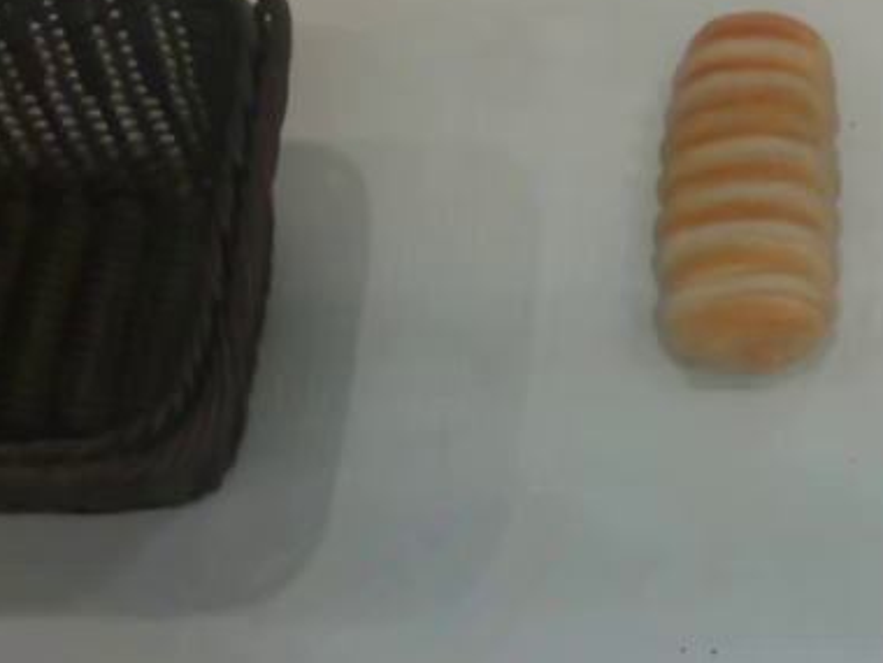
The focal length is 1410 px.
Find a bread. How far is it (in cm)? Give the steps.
Location: (749, 191)
Endpoints: (748, 12), (748, 373)
Apparent span = 373 - 12 = 361 px
True span ~ 12.8 cm
Distance from the camera = focal length * true span / apparent span = 1410 * 12.8 / 361 = 50.0 cm
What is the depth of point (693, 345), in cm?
48.1
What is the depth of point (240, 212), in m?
0.45
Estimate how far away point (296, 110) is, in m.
0.58
